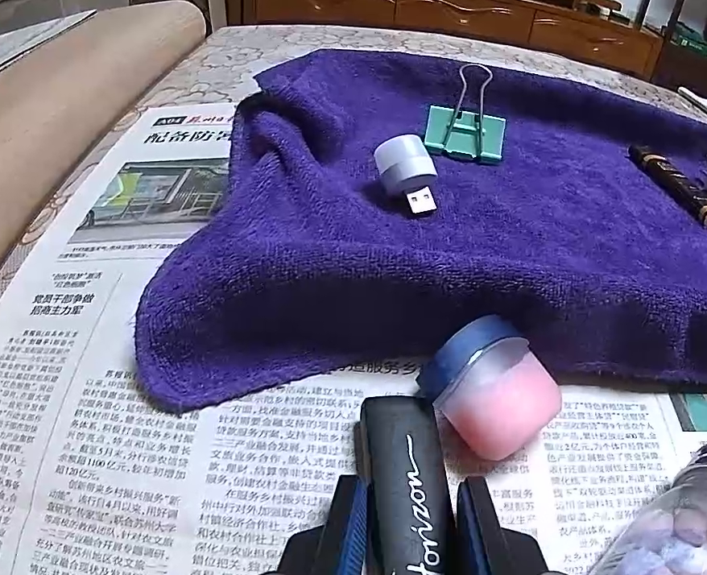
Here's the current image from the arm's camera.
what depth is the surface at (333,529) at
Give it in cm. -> Around 8.9 centimeters
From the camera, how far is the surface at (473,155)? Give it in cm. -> Around 24.9 centimeters
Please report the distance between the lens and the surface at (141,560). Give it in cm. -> Around 10.7 centimeters
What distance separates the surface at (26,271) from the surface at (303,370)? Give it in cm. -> Around 14.2 centimeters
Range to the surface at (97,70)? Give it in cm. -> Around 27.9 centimeters
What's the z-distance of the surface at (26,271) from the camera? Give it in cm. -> Around 18.8 centimeters
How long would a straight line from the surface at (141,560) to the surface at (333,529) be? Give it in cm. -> Around 6.0 centimeters
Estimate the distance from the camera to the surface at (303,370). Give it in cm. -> Around 15.2 centimeters
